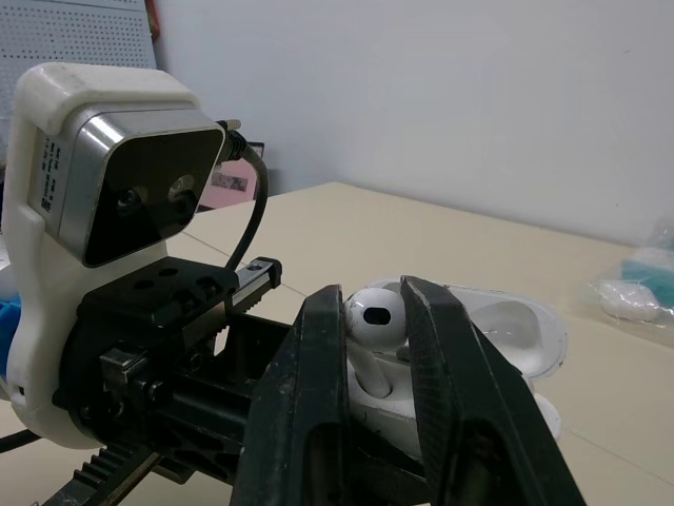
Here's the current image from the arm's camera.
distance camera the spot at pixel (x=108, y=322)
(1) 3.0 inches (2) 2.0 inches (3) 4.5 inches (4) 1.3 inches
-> (3) 4.5 inches
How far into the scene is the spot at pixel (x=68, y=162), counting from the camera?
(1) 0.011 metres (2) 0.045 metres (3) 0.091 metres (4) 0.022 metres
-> (3) 0.091 metres
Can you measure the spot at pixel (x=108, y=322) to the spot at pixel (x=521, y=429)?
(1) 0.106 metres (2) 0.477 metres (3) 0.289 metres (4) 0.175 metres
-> (1) 0.106 metres
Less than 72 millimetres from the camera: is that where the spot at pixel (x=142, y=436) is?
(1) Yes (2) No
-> (2) No
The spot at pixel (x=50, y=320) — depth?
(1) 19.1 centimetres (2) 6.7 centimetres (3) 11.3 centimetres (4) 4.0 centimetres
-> (3) 11.3 centimetres
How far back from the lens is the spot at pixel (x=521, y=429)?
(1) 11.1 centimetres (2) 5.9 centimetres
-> (2) 5.9 centimetres
